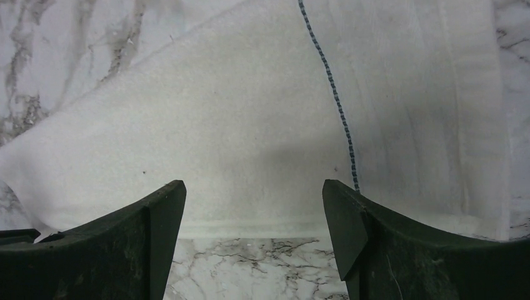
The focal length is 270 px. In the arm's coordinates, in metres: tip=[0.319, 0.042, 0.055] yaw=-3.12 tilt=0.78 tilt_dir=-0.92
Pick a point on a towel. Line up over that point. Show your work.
Towel: at (308, 92)
Going straight down, the gripper lands at: (288, 164)
Gap right in the image ≈ 0.013 m
Gap up in the image ≈ 0.048 m
Image right, in the arm's axes = (cos(yaw), sin(yaw)) = (cos(-3.12), sin(-3.12)) = (-1.000, -0.022)
Image up, in the arm's axes = (-sin(yaw), cos(yaw)) = (0.022, -1.000)
Move = gap right × image right + gap up × image up = 0.013 × (-1.000, -0.022) + 0.048 × (0.022, -1.000) = (-0.012, -0.048) m
Target = tip + move = (0.319, 0.042) + (-0.012, -0.048) = (0.307, -0.006) m
Distance to move = √((-0.012)² + (-0.048)²) = 0.049 m
Lined up already (within 0.02 m)? 0.049 ≥ 0.02, so no
